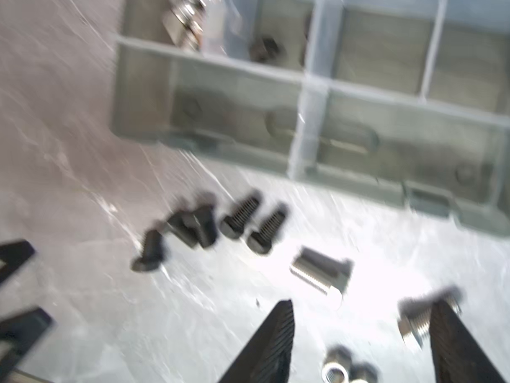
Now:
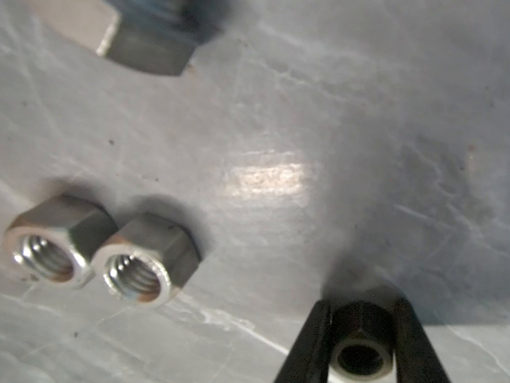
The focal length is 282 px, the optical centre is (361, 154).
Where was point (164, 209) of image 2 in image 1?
[372, 369]
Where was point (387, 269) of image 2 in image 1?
out of view
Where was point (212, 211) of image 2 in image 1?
[389, 376]
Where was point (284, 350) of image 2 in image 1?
out of view
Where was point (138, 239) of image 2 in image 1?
[369, 382]
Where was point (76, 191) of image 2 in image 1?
[344, 351]
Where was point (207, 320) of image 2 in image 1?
out of view
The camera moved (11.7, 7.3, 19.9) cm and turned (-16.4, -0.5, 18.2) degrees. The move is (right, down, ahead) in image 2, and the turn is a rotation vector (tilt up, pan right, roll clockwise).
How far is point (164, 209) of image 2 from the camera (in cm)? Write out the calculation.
In image 1: (372, 369)
Lens distortion: small, but non-square pixels can throw off triangulation
Depth by eye: about 8.8 cm
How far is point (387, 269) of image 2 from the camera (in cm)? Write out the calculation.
In image 1: out of view, so can't triangulate
Depth by eye: about 9.0 cm
